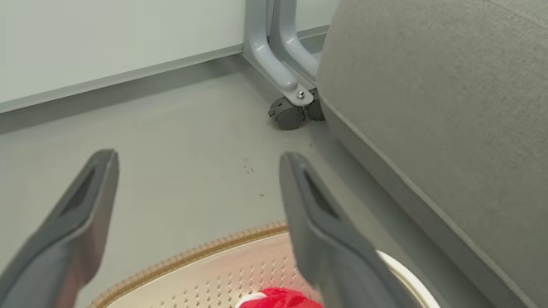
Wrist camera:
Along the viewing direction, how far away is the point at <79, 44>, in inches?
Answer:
It's 24.4 inches away.
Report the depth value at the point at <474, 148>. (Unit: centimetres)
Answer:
44.5 centimetres or so.
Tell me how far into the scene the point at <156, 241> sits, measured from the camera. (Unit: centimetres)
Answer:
The point at <156, 241> sits about 55.5 centimetres away.
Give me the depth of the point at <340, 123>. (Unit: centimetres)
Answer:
Around 62.9 centimetres.
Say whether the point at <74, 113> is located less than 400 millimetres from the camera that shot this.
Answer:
Nope.
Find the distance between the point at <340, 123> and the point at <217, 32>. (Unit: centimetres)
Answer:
Just about 30.6 centimetres.
